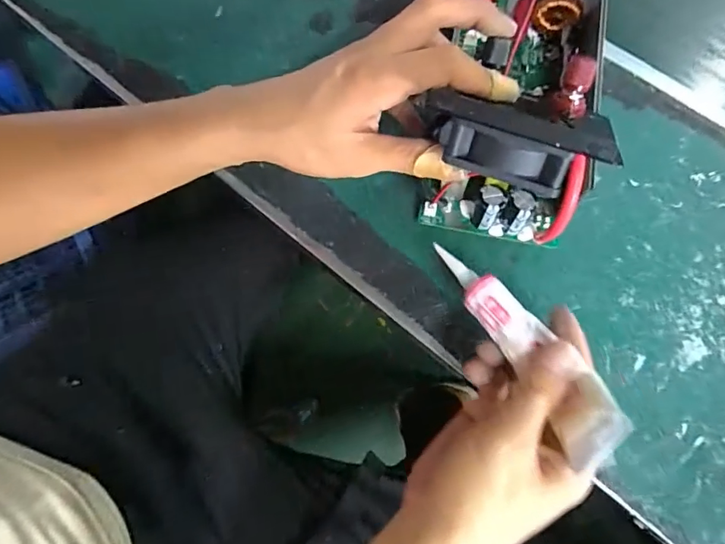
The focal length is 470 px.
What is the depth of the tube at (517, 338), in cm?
24.9
